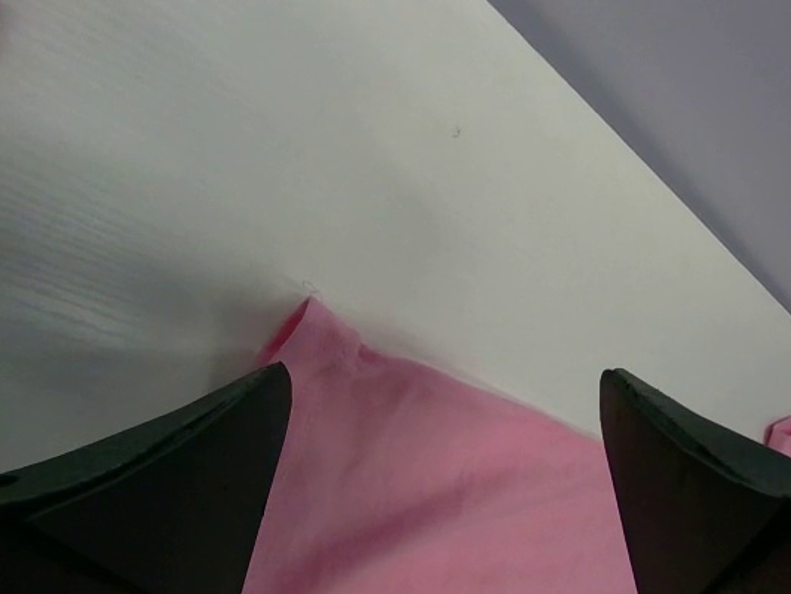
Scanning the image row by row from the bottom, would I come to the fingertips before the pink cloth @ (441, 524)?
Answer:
no
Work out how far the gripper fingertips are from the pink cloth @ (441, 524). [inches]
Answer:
about 3.9 inches
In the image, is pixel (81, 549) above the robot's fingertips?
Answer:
no
